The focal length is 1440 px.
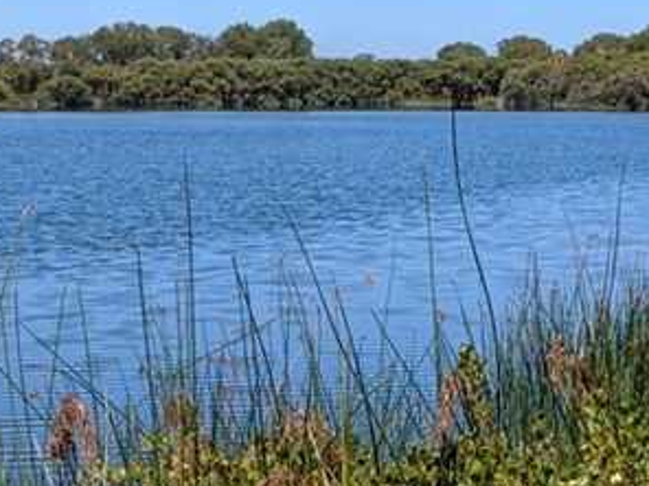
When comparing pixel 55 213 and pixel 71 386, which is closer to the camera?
pixel 71 386

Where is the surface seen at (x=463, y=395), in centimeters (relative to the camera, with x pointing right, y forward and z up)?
(47, 489, -51)

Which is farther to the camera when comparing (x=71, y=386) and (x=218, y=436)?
(x=71, y=386)

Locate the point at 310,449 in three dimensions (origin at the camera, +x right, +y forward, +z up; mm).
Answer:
(-47, 4735, -665)

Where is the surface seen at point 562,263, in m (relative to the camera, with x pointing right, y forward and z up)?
(2.39, 14.56, -0.20)

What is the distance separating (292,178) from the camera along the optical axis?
95.6ft

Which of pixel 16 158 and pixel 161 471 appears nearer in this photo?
pixel 161 471

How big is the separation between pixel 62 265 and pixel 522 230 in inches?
247

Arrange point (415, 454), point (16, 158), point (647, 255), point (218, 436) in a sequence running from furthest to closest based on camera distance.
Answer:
1. point (16, 158)
2. point (647, 255)
3. point (218, 436)
4. point (415, 454)

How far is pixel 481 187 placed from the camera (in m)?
26.4

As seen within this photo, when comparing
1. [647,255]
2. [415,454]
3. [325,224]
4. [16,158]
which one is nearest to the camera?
[415,454]

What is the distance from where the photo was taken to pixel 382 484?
469 centimetres

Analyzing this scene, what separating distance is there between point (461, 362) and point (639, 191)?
2169 centimetres

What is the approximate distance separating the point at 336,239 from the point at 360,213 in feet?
12.0

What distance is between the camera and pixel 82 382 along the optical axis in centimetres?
790

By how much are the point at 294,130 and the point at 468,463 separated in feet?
186

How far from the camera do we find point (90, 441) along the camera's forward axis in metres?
4.01

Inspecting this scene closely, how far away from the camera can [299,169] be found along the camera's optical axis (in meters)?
32.1

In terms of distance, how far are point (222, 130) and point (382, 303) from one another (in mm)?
49509

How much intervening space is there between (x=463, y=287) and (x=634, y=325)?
5909mm

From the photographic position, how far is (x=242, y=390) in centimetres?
715

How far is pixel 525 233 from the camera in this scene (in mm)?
18078

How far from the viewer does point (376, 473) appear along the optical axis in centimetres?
490
